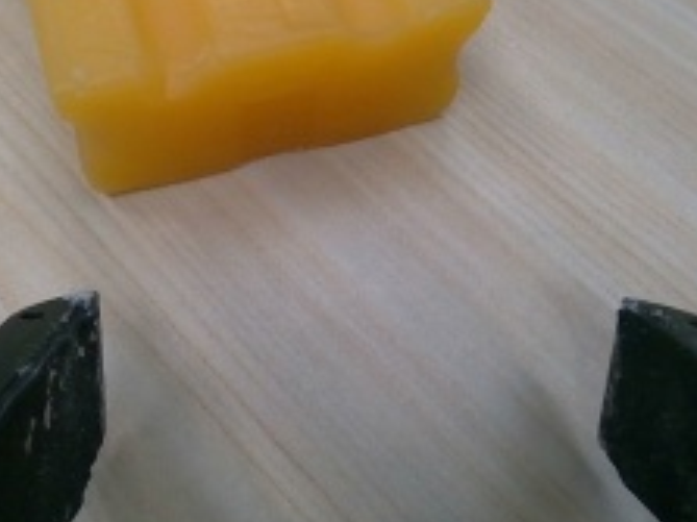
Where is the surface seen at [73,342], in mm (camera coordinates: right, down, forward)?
(-32, 10, 77)

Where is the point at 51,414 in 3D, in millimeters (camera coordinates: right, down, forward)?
(-33, 17, 72)

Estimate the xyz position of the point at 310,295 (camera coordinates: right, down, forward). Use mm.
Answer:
(-7, 6, 122)

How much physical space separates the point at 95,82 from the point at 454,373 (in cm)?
7.6

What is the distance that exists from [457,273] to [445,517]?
0.043 m

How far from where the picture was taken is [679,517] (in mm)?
82

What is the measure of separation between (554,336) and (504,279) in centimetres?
1.3

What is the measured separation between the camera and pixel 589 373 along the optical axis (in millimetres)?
123

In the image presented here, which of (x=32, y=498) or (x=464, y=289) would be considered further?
(x=464, y=289)

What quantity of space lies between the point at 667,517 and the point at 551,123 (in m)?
0.085

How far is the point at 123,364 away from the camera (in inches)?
4.46

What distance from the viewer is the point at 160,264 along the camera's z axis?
121 mm

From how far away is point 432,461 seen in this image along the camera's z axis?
113 millimetres

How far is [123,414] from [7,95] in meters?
0.071

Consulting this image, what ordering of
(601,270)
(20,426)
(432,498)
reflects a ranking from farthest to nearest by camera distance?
1. (601,270)
2. (432,498)
3. (20,426)

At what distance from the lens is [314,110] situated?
0.122m

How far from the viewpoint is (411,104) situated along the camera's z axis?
13.2 centimetres

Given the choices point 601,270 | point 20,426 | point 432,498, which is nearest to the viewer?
point 20,426

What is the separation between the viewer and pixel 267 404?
113mm

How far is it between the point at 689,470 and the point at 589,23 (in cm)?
10.9

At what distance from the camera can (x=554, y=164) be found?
140mm

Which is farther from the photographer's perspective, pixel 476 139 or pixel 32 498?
pixel 476 139
